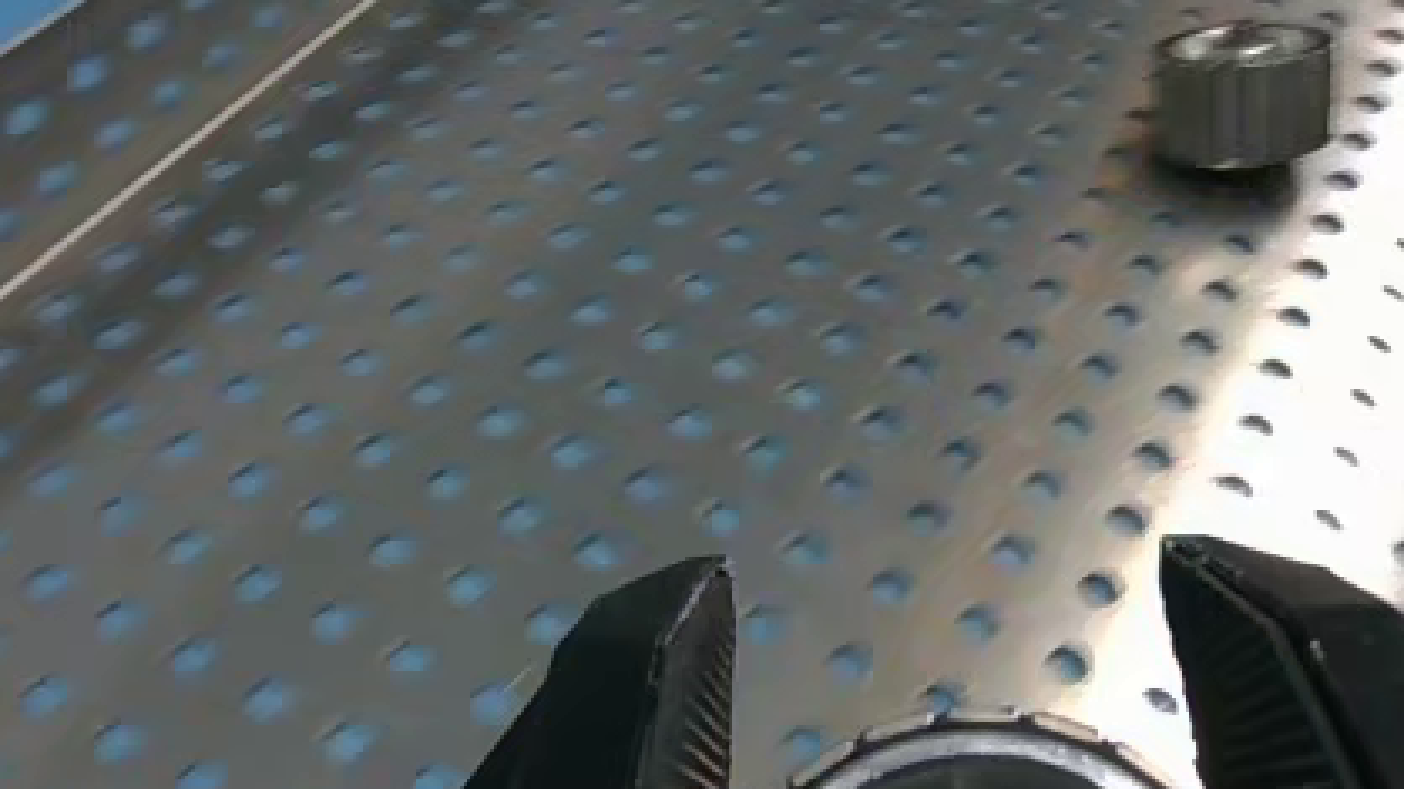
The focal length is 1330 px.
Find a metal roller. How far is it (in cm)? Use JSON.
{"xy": [1241, 99], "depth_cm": 26.7}
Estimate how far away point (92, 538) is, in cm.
22.0
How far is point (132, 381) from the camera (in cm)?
24.2
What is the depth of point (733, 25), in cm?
31.3
